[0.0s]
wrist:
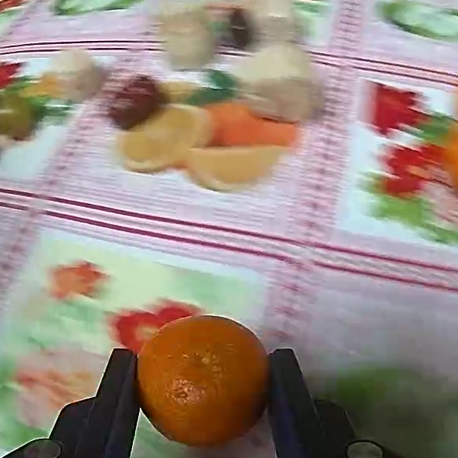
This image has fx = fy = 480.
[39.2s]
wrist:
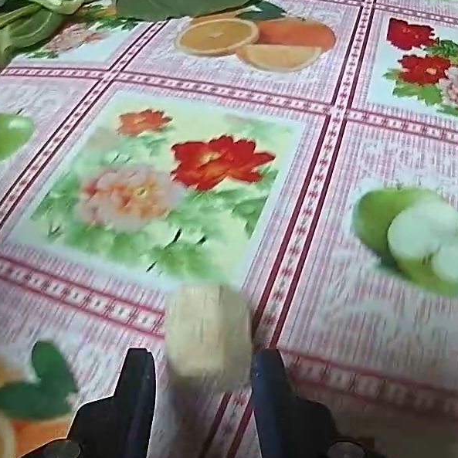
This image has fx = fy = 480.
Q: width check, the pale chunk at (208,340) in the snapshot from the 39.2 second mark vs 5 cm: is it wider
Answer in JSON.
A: {"answer": false}
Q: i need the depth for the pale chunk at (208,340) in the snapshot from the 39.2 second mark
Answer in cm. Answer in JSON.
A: {"answer_cm": 13.2}
